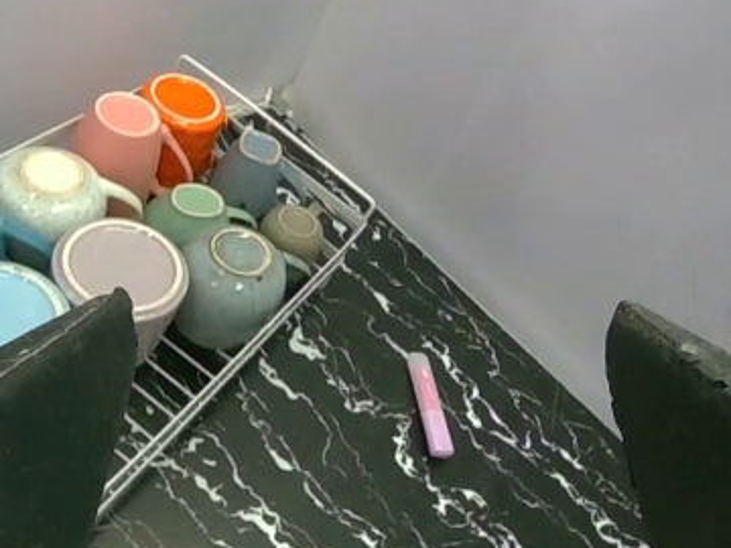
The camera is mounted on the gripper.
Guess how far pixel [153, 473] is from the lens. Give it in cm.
Depth: 66.0 centimeters.
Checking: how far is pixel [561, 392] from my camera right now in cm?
The depth is 92.7 centimeters.
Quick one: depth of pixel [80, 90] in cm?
77.6 centimeters or so.
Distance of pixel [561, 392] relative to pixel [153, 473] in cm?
My estimate is 47.9 centimeters.
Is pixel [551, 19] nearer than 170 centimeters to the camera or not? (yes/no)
Yes.
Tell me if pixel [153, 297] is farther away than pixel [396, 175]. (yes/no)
No.
